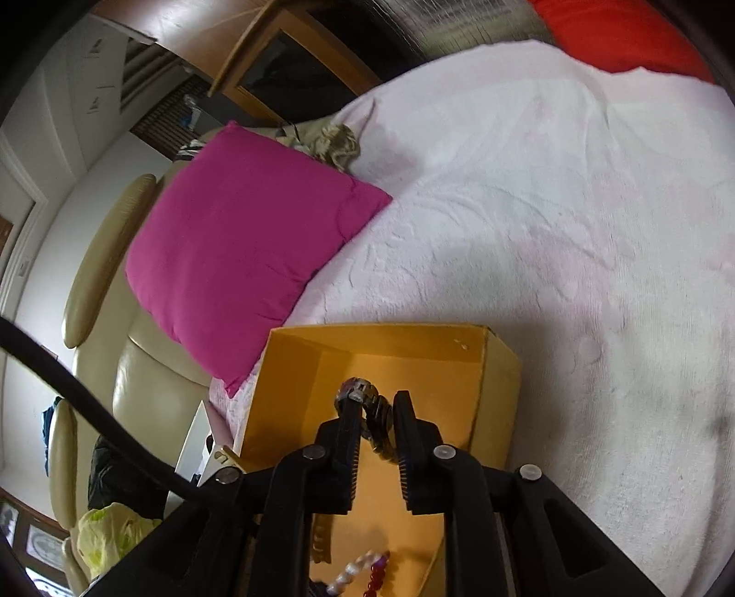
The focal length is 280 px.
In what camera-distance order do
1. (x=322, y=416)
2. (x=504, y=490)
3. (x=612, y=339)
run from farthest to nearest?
1. (x=322, y=416)
2. (x=612, y=339)
3. (x=504, y=490)

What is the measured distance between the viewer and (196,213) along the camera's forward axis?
33.3 cm

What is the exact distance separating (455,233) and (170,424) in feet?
1.93

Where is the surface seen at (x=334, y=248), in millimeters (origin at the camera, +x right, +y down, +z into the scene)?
(-50, -99, 363)

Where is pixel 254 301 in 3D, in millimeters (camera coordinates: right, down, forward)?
(-155, -29, 348)

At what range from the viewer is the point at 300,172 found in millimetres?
354

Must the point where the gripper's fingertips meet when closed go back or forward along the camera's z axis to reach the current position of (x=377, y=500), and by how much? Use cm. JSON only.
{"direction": "forward", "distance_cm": 4.1}

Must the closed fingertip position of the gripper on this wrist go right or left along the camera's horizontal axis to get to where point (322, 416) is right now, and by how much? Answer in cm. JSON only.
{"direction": "left", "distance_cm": 4.6}

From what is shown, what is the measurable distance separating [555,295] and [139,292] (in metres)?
0.57

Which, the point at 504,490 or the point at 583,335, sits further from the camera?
the point at 583,335

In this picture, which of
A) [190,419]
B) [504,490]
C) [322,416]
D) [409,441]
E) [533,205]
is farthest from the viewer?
[190,419]

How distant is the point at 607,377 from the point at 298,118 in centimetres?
95.7

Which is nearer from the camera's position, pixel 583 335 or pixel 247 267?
pixel 583 335

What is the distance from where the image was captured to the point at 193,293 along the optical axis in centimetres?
33.0

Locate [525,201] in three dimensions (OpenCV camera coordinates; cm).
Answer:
(13.0, -10.3, 19.9)

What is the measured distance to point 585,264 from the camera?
0.14m

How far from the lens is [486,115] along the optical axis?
10.58 inches

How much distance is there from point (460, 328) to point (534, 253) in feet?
0.35

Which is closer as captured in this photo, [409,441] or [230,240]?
[409,441]

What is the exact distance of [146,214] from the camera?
0.52 metres

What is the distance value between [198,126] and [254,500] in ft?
15.67

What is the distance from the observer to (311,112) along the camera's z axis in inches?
26.22

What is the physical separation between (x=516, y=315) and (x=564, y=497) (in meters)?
0.14

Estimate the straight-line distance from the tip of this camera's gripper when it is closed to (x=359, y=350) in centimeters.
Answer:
10.1

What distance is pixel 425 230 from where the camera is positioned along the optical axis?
0.27m

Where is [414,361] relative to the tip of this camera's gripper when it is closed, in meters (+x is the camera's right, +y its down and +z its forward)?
(0.029, -0.009, 0.070)

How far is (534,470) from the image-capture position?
68mm
